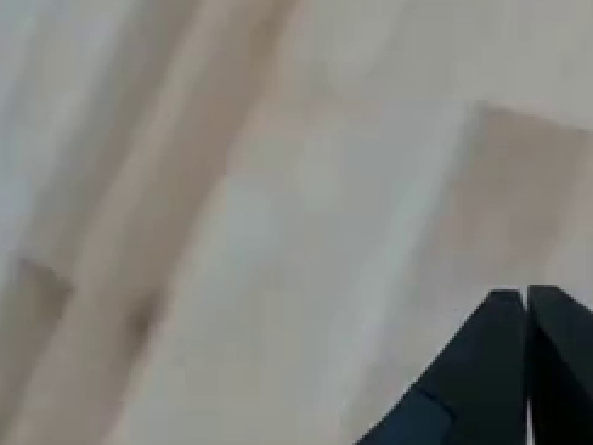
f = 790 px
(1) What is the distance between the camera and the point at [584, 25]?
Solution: The depth is 27.2 centimeters.
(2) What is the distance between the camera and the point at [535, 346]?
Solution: The depth is 8.6 centimeters.
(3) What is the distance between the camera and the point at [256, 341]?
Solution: The depth is 30.7 centimeters.
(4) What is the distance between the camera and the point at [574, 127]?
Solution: The depth is 26.5 centimeters.
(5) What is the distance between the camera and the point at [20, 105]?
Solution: The depth is 39.7 centimeters.
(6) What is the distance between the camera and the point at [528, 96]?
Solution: The depth is 27.6 centimeters.
